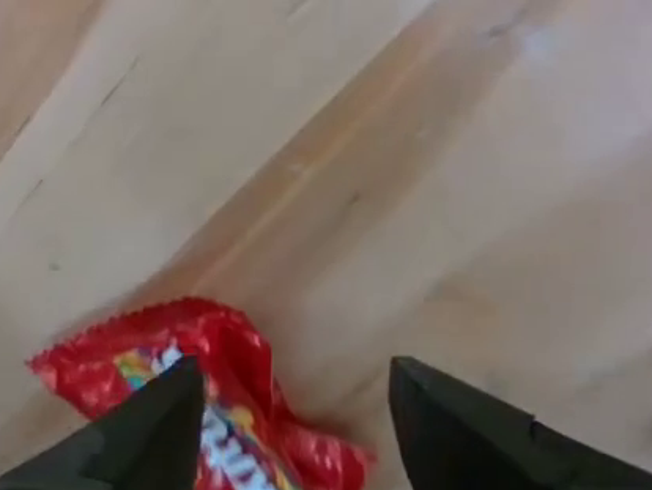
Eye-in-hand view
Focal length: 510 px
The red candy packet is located 3.1 cm from the end effector's fingertips.
